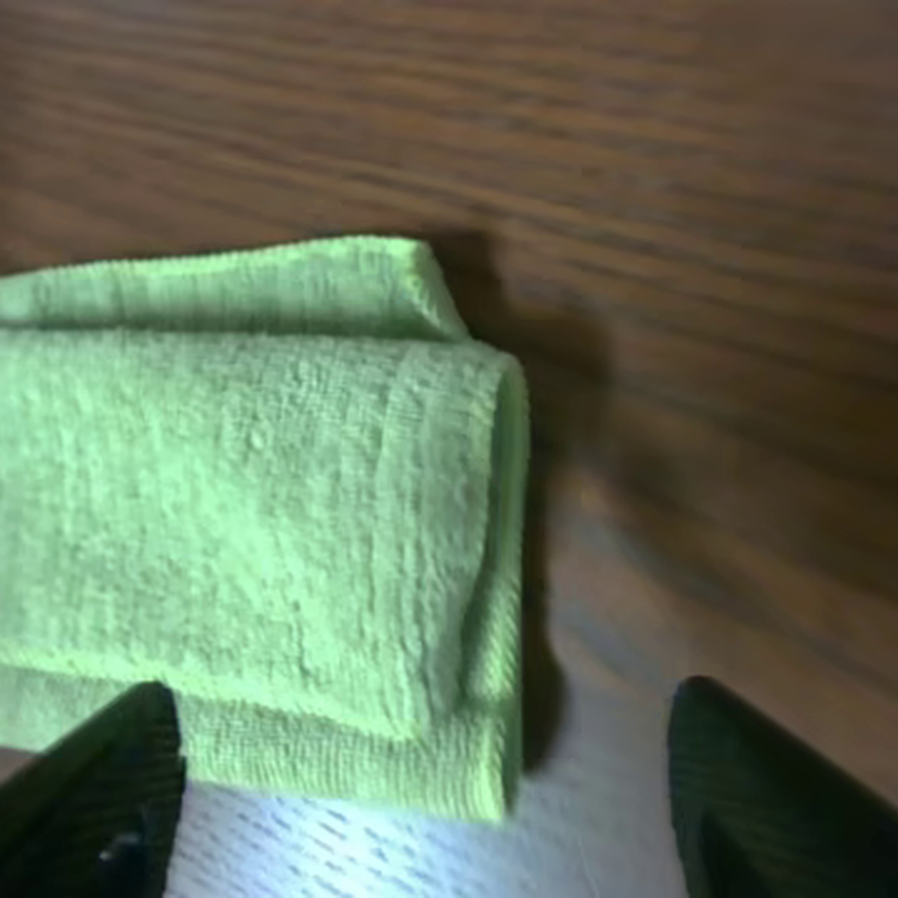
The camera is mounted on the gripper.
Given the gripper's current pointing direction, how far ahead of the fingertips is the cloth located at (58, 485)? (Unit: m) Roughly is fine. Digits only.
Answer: 0.09
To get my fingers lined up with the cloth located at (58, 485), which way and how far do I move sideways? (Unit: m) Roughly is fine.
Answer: left by 0.08
